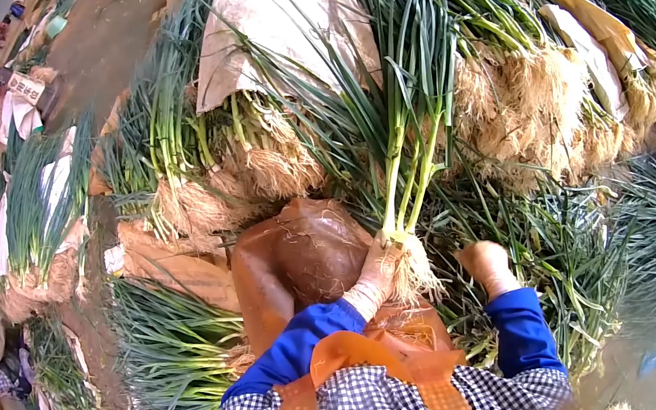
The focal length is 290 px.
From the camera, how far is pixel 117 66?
6.543 feet

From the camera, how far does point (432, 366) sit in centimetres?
30.5

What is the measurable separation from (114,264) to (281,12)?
4.029ft

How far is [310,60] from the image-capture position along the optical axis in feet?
1.780

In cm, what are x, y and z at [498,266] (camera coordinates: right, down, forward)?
(31.9, 11.2, 47.3)

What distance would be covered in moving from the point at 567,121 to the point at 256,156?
724mm

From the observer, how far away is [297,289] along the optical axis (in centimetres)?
55.9

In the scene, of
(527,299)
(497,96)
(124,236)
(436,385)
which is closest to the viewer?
(436,385)

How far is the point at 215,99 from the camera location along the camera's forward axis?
540 millimetres

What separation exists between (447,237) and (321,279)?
38.7 centimetres

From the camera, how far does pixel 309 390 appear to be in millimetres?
268

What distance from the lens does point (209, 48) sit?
0.530 m

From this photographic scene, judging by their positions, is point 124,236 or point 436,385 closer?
point 436,385

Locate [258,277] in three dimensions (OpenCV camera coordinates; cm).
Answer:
(-13.8, 14.3, 55.6)

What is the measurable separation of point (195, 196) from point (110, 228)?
36.89 inches

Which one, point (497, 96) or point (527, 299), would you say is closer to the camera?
point (527, 299)

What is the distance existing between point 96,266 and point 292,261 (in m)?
1.268

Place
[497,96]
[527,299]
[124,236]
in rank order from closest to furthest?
[527,299] < [497,96] < [124,236]

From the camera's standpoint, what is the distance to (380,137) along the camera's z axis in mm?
551

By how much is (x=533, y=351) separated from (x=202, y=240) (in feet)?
2.636

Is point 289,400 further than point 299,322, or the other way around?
point 299,322

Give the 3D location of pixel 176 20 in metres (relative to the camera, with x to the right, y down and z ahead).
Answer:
(-0.454, -0.548, 0.650)

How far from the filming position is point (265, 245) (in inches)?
21.83
